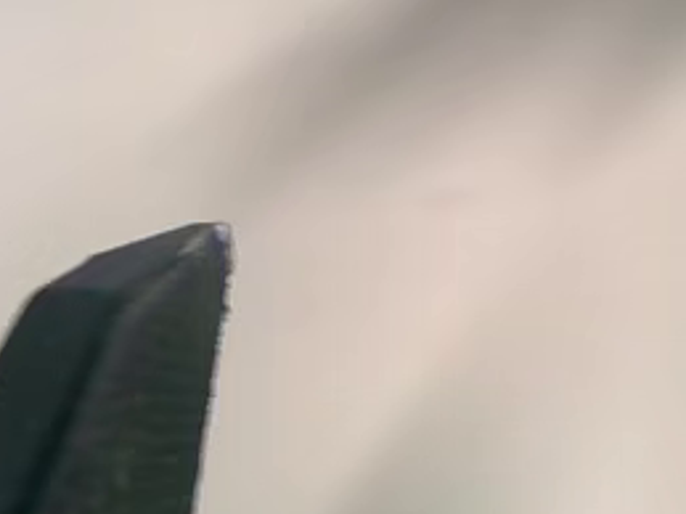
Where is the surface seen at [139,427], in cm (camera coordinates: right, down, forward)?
(-1.4, 1.2, 7.8)

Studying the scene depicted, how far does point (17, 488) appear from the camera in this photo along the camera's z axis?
0.065m

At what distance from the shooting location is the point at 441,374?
0.187m

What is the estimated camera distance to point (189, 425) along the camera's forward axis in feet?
0.295

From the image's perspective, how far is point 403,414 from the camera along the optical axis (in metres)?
0.178

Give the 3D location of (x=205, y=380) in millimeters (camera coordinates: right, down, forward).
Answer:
(-12, 11, 95)

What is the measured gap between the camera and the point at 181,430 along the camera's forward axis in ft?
0.289

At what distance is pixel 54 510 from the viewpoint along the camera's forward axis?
6.6cm

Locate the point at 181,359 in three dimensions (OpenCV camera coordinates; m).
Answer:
(-0.013, 0.008, 0.088)

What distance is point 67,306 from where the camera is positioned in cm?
8.0

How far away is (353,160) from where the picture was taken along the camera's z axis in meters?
0.217

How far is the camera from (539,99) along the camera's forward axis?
10.02 inches
